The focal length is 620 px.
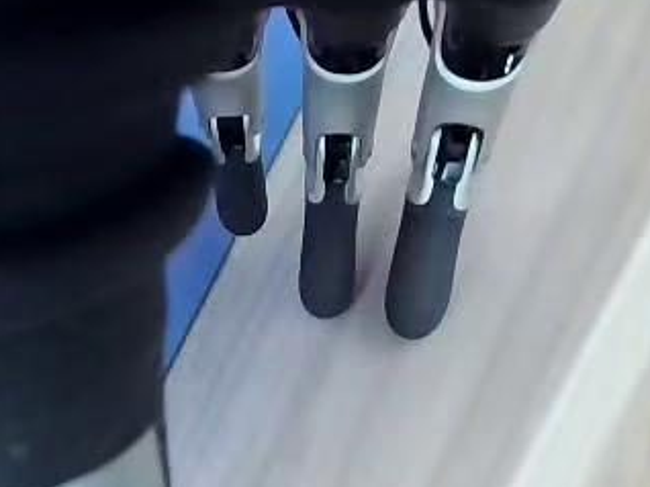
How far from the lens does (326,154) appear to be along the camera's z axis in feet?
0.46

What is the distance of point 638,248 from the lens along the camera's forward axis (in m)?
0.11

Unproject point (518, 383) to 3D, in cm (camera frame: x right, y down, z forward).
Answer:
(3.3, 2.4, 10.7)

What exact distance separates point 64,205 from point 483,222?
99 mm

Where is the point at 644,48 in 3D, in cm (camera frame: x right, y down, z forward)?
(5.8, -3.4, 12.8)

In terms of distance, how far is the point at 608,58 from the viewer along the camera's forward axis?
0.13 metres

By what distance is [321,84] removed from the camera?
0.13m

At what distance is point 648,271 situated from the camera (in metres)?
0.11

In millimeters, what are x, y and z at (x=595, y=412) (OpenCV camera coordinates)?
(45, 28, 104)

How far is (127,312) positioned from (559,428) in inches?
3.04

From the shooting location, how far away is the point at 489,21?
0.10 m

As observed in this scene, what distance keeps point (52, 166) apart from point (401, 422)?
0.292ft

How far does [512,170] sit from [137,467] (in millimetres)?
101

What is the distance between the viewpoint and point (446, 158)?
12.1 centimetres

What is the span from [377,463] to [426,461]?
1.1 centimetres

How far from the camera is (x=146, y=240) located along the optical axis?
5.0cm

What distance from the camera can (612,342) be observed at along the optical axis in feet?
0.34

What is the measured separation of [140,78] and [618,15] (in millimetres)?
117
